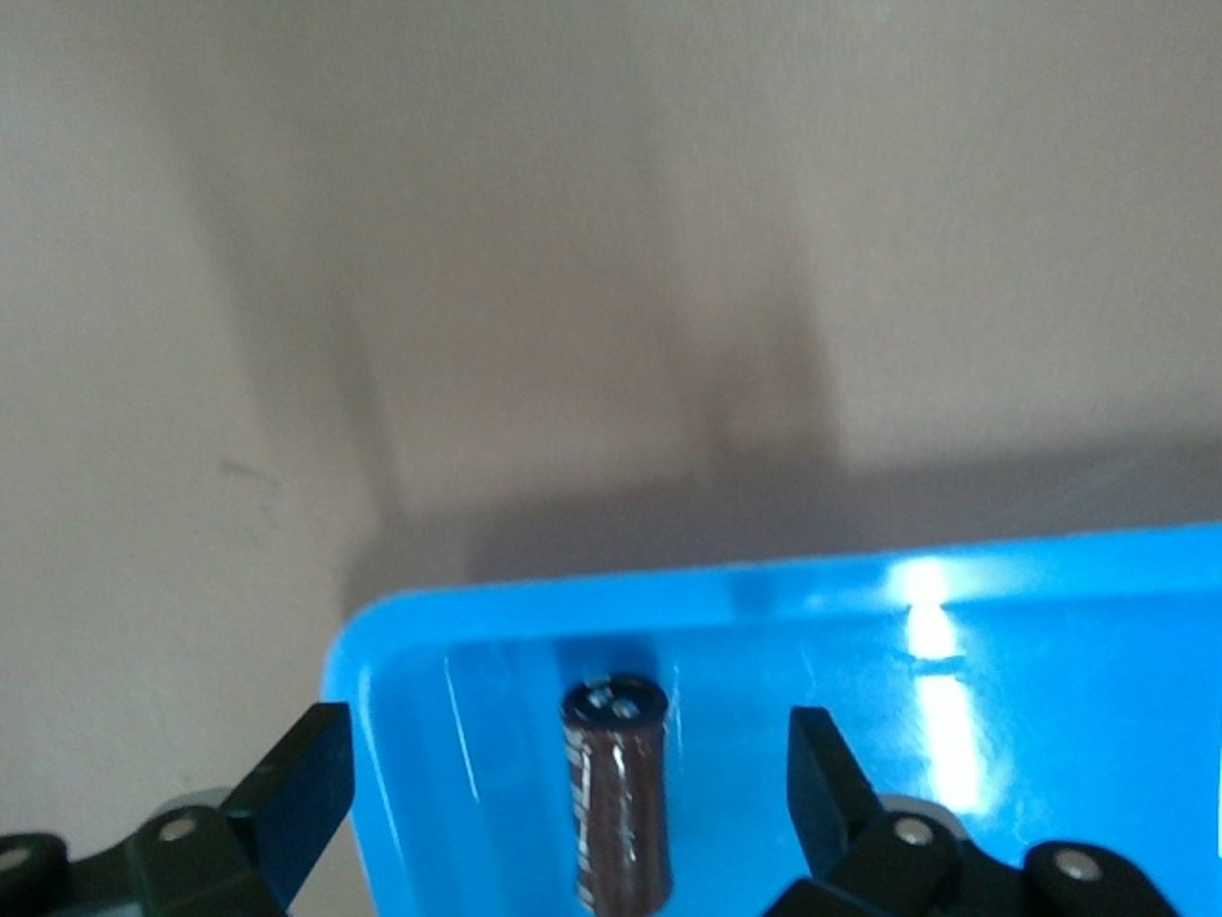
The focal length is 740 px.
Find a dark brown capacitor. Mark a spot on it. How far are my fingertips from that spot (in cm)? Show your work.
Where the fingertips would meet: at (570, 746), depth ≈ 16.4 cm
Dark brown capacitor: at (613, 715), depth ≈ 19.7 cm
Forward = object depth - fingertip depth = 19.7 - 16.4 = 3.3 cm
Right of the fingertips ≈ 0.9 cm
Down from the fingertips ≈ 0.4 cm
Distance = √(forward² + right² + down²) = √(3.3² + 0.9² + 0.4²) = 3.4 cm
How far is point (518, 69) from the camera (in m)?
0.182
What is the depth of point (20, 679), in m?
0.258
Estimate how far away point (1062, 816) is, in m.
0.203
